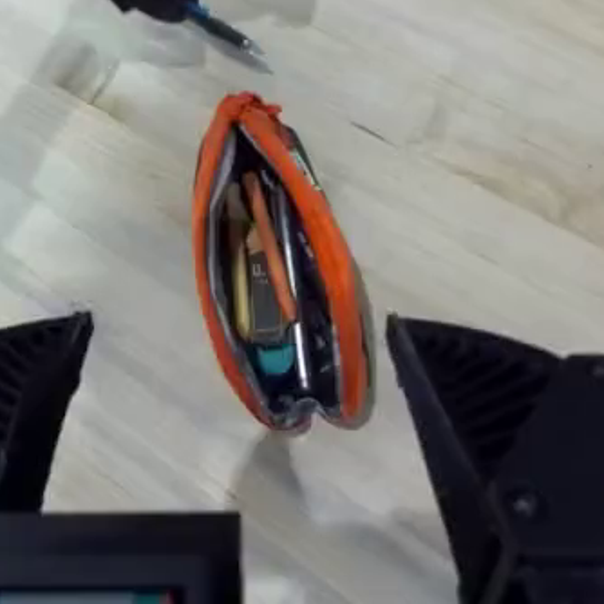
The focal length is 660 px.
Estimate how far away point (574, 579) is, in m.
0.100
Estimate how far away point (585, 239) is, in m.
0.448
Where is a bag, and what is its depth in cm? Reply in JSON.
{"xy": [279, 277], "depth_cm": 43.0}
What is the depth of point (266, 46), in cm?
53.5
